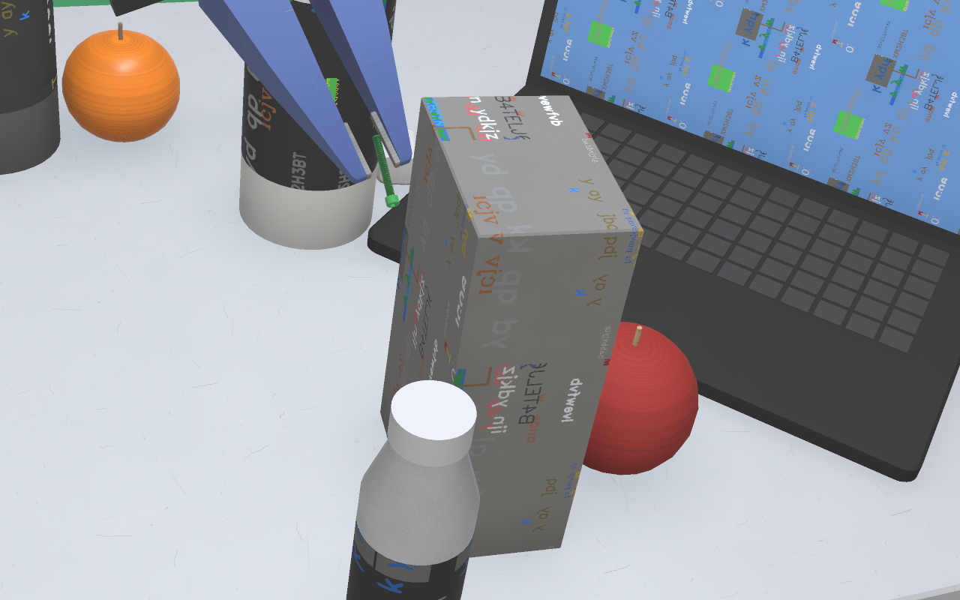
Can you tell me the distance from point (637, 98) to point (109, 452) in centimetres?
42.4

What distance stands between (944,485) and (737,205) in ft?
0.74

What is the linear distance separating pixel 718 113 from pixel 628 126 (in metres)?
0.06

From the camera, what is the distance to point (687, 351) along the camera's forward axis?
735mm

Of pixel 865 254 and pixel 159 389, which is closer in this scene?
pixel 159 389

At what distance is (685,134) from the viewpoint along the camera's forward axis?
895 millimetres

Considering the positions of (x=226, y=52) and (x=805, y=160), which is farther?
(x=226, y=52)

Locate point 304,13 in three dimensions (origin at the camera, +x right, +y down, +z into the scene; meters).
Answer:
(-0.086, -0.140, 0.686)

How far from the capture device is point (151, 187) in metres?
0.80

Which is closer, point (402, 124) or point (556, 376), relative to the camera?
point (402, 124)

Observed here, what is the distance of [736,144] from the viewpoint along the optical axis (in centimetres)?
88.2

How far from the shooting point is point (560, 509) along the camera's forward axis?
614 millimetres

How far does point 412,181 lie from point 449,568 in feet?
0.56

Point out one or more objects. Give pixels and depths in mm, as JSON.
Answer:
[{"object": "bolt", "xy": [389, 190], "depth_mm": 488}, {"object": "laptop", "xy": [781, 200], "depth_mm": 860}]

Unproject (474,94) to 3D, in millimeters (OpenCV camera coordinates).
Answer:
(-4, -137, 933)

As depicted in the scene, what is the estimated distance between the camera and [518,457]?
0.58 metres

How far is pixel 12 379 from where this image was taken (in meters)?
0.67

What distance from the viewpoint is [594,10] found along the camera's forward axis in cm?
88.7
